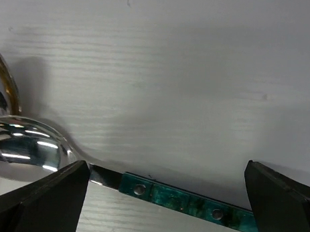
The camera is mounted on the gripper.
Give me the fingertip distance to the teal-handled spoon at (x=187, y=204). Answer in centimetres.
approximately 3 centimetres
